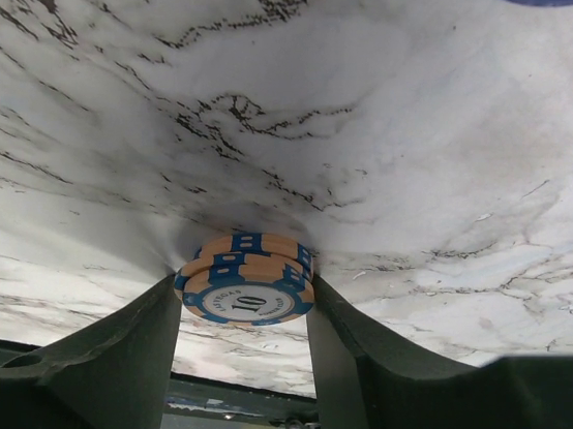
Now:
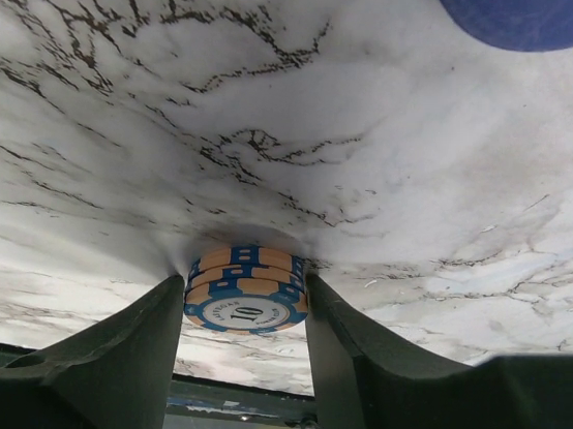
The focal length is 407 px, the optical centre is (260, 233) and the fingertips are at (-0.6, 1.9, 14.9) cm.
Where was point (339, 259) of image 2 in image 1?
[327, 248]
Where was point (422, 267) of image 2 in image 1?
[413, 258]
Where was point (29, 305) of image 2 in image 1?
out of view
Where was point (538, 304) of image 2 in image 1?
[530, 301]
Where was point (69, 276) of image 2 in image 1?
[40, 260]
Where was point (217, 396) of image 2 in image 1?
[200, 393]
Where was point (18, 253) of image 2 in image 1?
out of view
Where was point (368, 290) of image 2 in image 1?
[357, 283]
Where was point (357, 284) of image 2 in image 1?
[345, 276]
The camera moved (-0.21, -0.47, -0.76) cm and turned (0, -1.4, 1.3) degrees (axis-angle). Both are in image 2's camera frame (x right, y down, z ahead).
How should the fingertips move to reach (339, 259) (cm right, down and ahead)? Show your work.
In image 1: (327, 248)
Lens distortion: small
Without the rotation = (327, 248) rotated by (0, 1.4, -1.3) degrees = (338, 246)
Parallax in y = 246 − 259 = -13 px
Pixels from centre = 246 − 233 = 13 px
Depth = (focal length × move down − pixels from centre × move ahead) / parallax = (407 × (-0.47) − 13 × (-0.76)) / (-13) = (-191.29 − (-9.88)) / (-13) = -181.41 / (-13) = 14.0 cm
Right of the camera = (x − centre x) × depth / focal length = (339 − 260) × 14.0 / 407 = 2.7 cm
Down from the camera = (y − centre y) × depth / focal length = (259 − 233) × 14.0 / 407 = 0.9 cm
Offset = (right, down, depth) − fingertips = (2.7, 0.9, 14.0) − (-0.6, 1.9, 14.9) = (3.3, -1.0, -0.9) cm
If I closed now, would that point be between the fingertips? maybe
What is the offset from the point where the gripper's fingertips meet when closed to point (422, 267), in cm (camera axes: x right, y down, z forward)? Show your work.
In image 1: (413, 258)
Lens distortion: small
Without the rotation = (413, 258) rotated by (0, 1.4, -1.3) degrees = (425, 255)
Parallax in y = 255 − 267 = -12 px
Pixels from centre = 255 − 233 = 22 px
Depth = (focal length × move down − pixels from centre × move ahead) / parallax = (407 × (-0.47) − 22 × (-0.76)) / (-12) = (-191.29 − (-16.72)) / (-12) = -174.57 / (-12) = 14.5 cm
Right of the camera = (x − centre x) × depth / focal length = (422 − 260) × 14.5 / 407 = 5.8 cm
Down from the camera = (y − centre y) × depth / focal length = (267 − 233) × 14.5 / 407 = 1.2 cm
Offset = (right, down, depth) − fingertips = (5.8, 1.2, 14.5) − (-0.6, 1.9, 14.9) = (6.4, -0.7, -0.4) cm
If I closed now, would that point be between the fingertips? no
